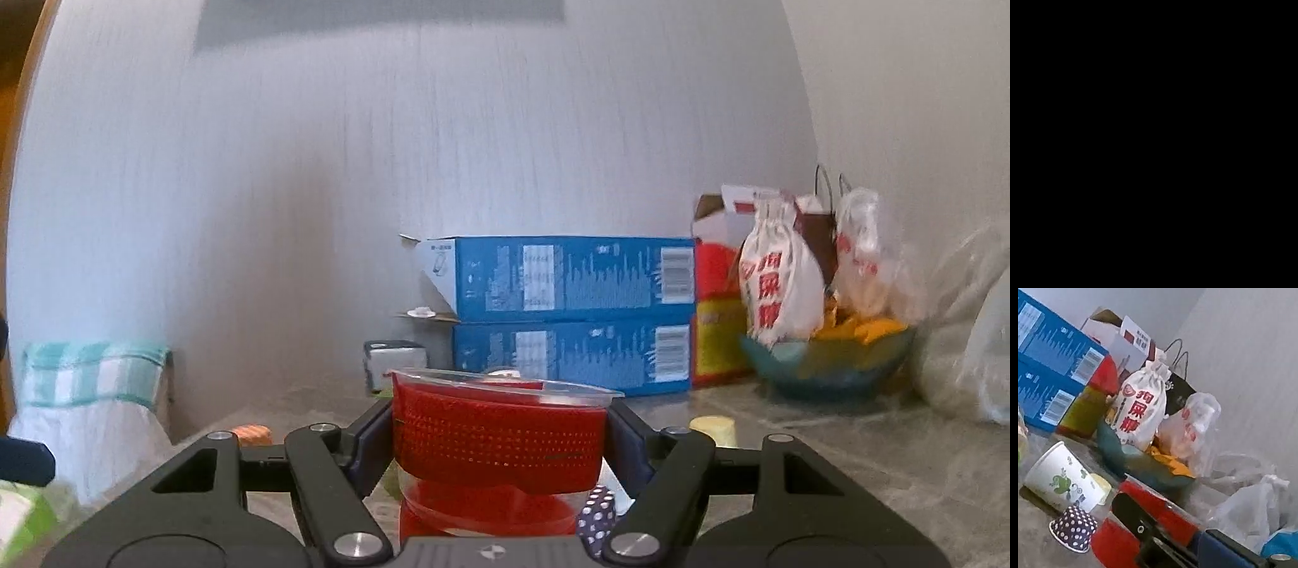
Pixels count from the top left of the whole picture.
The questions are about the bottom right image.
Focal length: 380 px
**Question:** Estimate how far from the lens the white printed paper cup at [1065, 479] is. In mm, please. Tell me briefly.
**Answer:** The white printed paper cup at [1065, 479] sits 397 mm from the camera.

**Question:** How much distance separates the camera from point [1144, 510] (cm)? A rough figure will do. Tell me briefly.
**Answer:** The camera sees point [1144, 510] at a depth of 24 cm.

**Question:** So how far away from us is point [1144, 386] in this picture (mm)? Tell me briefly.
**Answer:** Along the camera's viewing axis, point [1144, 386] is 759 mm out.

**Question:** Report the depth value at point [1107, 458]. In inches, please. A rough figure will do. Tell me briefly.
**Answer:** Point [1107, 458] has a depth from the camera of 30 in.

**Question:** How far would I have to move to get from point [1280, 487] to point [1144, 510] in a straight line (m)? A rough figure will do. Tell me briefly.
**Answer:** As the crow flies, point [1280, 487] to point [1144, 510] is 0.71 m.

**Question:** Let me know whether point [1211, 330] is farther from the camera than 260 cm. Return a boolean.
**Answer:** false

